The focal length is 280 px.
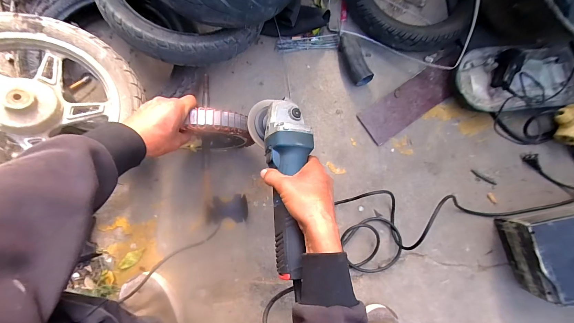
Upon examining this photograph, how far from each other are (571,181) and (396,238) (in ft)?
1.476

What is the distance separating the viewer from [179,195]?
1.945 ft

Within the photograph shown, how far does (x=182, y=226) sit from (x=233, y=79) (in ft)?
1.136

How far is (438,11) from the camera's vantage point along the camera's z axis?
692 mm

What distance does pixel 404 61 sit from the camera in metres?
0.683

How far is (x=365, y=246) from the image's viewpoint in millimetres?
611

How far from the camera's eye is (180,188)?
0.596 m

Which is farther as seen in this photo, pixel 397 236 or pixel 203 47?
pixel 397 236

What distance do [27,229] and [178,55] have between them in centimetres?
40.3

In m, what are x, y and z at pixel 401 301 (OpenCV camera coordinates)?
(0.249, 0.304, 0.599)

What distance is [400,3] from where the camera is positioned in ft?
2.289

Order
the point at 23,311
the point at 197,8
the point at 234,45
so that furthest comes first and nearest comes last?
the point at 234,45 > the point at 197,8 > the point at 23,311

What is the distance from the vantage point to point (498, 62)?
62.6 cm

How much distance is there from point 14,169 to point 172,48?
0.353m

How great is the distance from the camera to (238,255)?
2.001 ft

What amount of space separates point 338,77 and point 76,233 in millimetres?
583

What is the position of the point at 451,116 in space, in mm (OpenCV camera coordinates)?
(398, -109, 667)

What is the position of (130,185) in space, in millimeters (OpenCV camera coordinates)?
(-334, 51, 590)

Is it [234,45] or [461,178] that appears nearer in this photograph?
[234,45]

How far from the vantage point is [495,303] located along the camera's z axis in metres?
0.619

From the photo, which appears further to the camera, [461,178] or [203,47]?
[461,178]

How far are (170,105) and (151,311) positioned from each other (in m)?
0.389

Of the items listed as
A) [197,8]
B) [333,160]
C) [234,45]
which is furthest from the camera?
[333,160]
